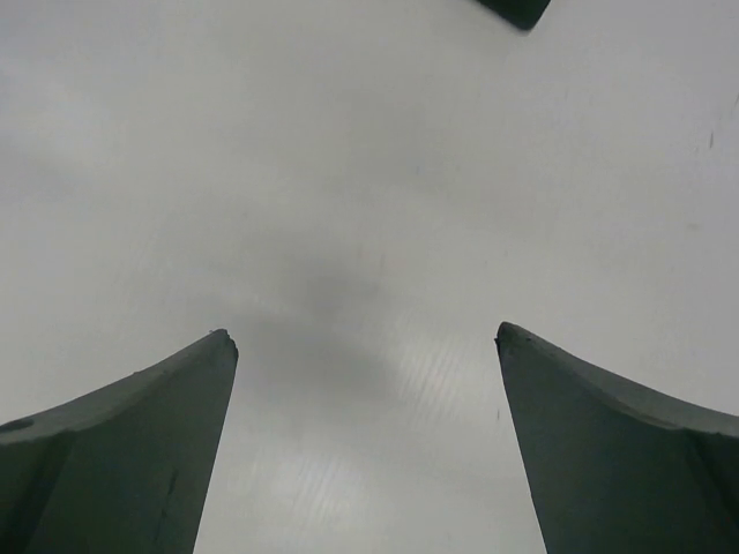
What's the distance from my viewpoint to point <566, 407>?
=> about 9.8 centimetres
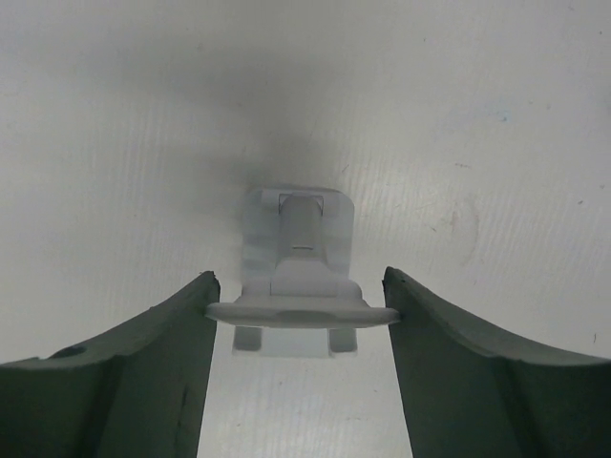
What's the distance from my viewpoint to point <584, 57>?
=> about 22.2 centimetres
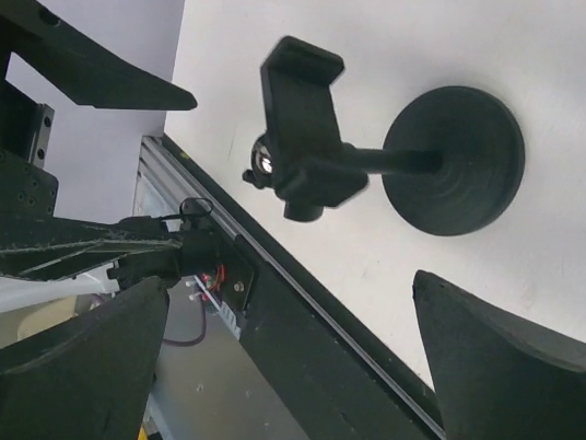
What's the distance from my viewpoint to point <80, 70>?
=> about 21.9 centimetres
